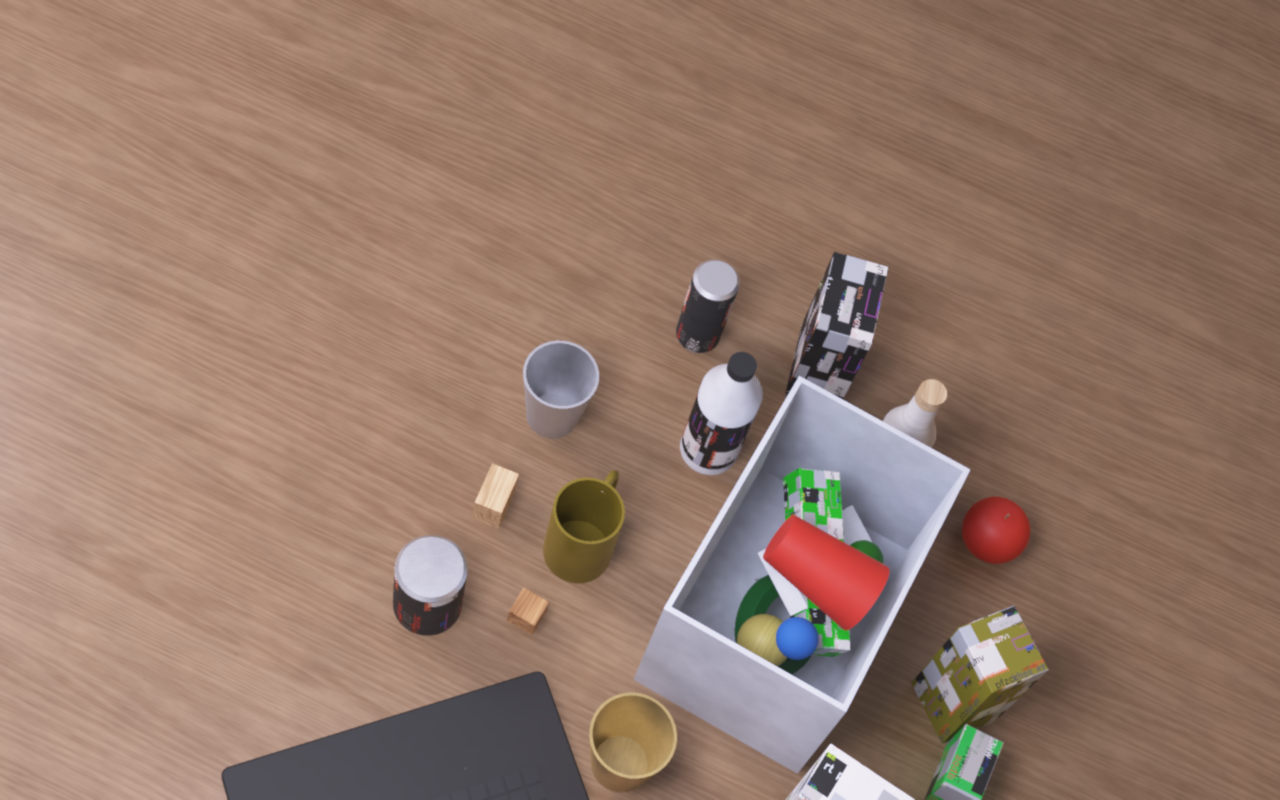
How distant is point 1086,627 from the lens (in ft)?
6.934

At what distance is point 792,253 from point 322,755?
2.711 feet

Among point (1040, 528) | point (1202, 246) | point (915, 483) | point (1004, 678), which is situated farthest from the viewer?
point (1202, 246)

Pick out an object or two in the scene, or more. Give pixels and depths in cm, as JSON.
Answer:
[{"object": "cup", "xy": [630, 741], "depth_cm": 197.8}, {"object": "box", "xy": [979, 673], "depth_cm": 188.2}]

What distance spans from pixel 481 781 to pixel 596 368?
0.459 meters

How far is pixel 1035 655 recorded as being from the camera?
1892mm

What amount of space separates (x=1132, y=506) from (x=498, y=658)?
0.763 meters

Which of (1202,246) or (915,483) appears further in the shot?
(1202,246)

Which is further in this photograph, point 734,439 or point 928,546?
point 734,439

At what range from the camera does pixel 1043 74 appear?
8.066ft

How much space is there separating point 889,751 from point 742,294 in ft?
1.875

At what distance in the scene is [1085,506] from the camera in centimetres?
218.2

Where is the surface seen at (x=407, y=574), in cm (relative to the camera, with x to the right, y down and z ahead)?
(-23.7, 17.8, 191.4)

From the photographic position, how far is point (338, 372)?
6.976 ft

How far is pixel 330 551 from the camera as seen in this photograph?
203.0cm

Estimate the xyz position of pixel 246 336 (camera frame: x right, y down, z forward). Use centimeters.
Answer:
(-44.6, -7.2, 213.1)

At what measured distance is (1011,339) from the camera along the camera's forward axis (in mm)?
2270

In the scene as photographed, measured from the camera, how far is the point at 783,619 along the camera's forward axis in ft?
6.772
